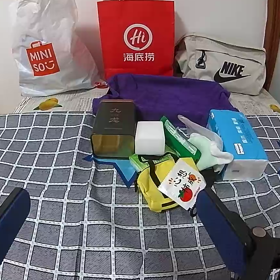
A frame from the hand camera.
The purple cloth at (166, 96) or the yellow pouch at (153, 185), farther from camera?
The purple cloth.
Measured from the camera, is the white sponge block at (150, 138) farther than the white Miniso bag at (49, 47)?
No.
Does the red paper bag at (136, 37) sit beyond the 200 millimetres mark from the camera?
Yes.
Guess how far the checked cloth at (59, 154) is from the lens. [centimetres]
Roughly 37.4 centimetres.
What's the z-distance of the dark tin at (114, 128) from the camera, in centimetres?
Roughly 35.1 centimetres.
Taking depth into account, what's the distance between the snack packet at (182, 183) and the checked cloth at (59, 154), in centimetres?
Roughly 24.2 centimetres.
